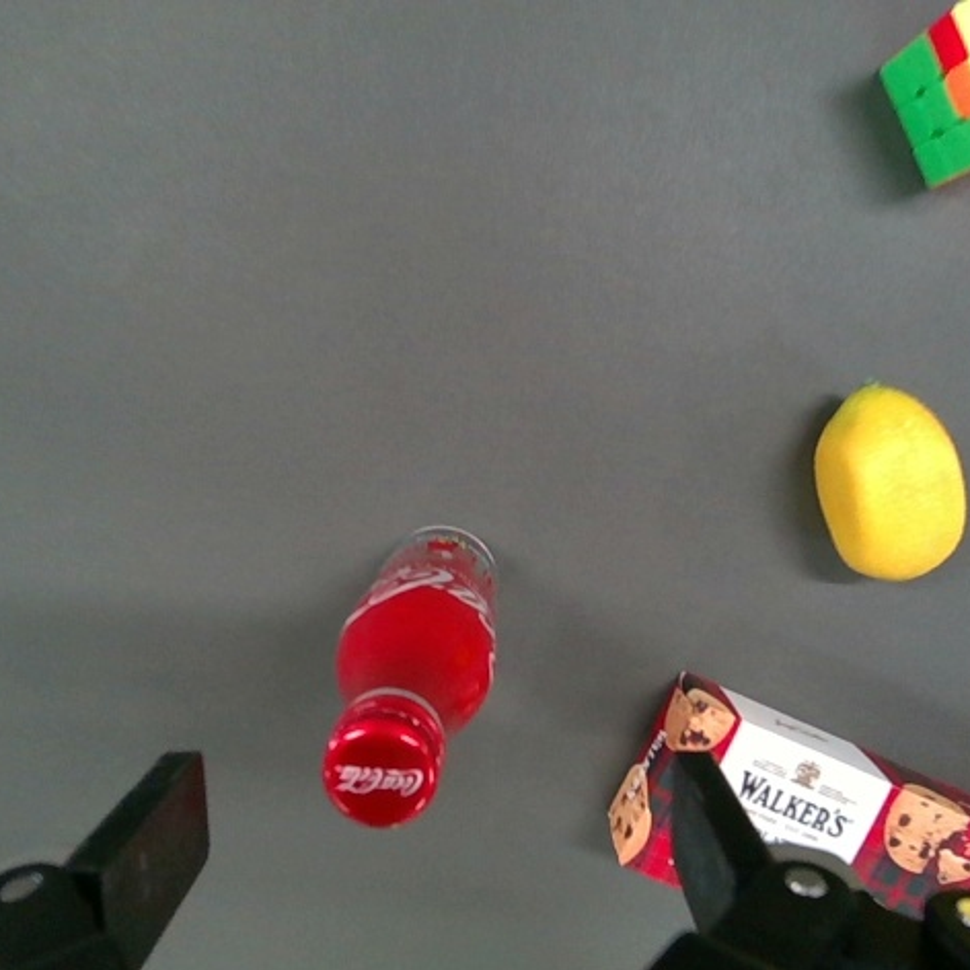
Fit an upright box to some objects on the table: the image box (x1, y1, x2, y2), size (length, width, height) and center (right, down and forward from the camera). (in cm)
red Coca-Cola bottle: [323, 526, 495, 826]; [4.7, 4.2, 18.1]; [-2.0, 4.6, 27.5] cm
yellow lemon: [814, 382, 966, 582]; [7.8, 4.8, 4.9]; [16.6, -0.3, 33.8] cm

